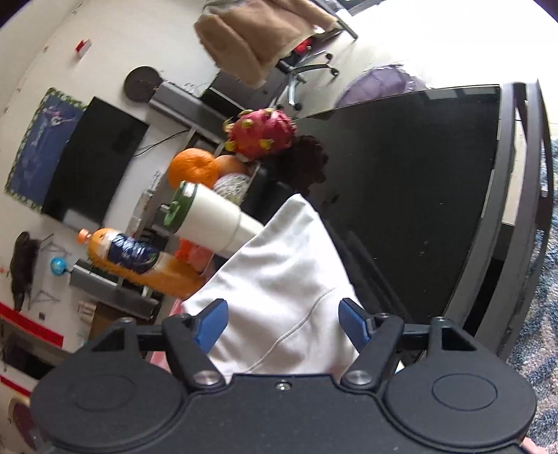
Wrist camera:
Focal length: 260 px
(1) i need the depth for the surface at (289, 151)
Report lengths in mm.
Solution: 468
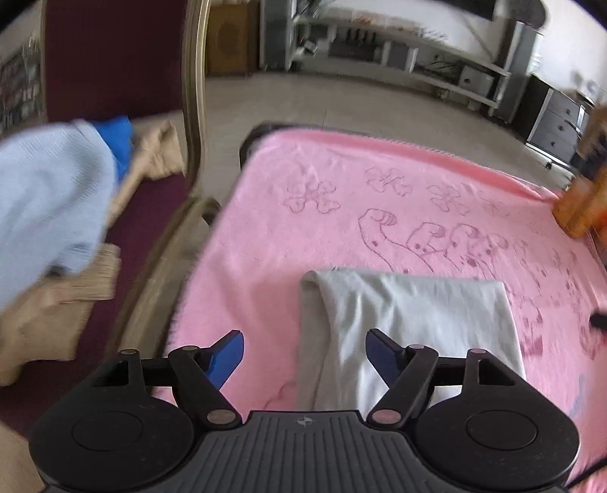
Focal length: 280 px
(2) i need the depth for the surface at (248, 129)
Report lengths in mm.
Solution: 1175
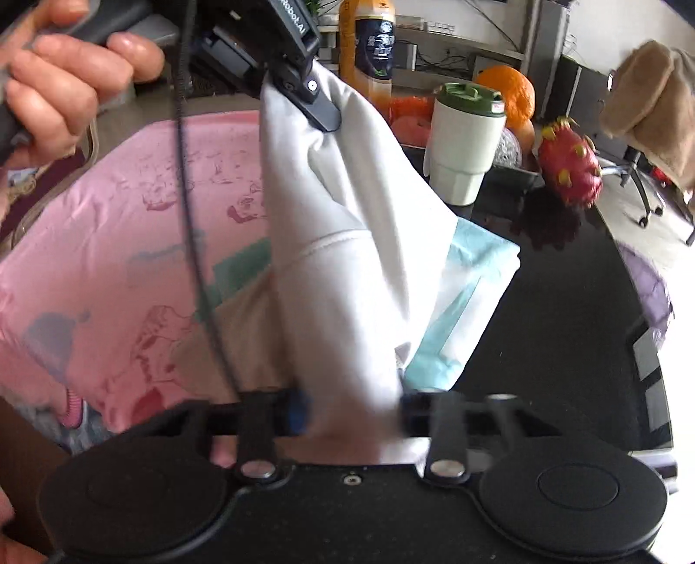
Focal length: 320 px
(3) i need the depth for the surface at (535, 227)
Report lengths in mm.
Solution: 365
